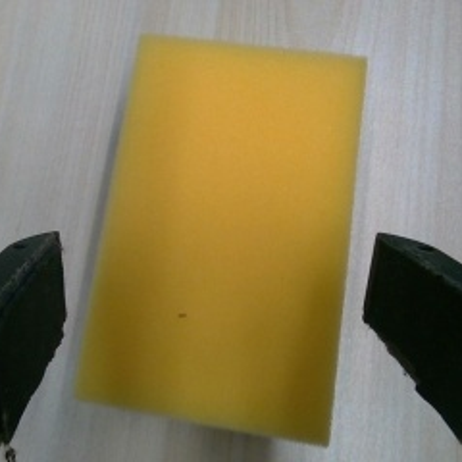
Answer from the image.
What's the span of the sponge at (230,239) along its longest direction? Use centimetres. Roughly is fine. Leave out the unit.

11

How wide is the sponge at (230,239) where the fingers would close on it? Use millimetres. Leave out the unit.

69

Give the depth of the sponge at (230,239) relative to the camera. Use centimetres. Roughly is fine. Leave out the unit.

12

